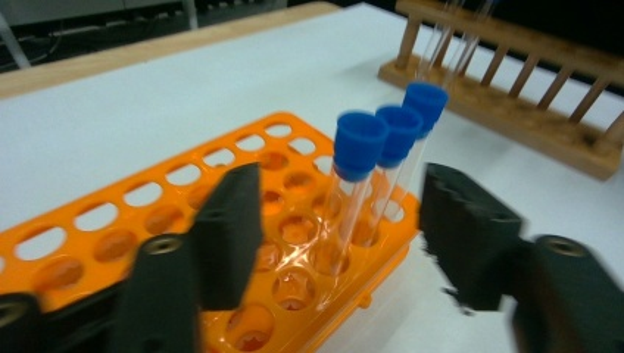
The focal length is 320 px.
object width the blue cap at (362, 128) (centimetres)	1.4
length of the blue cap at (362, 128) (centimetres)	2.3
camera proximity the orange rack at (65, 250) vs the wooden tube rack at (554, 133)	orange rack
the blue cap at (362, 128) z-depth (centimetres)	10.0
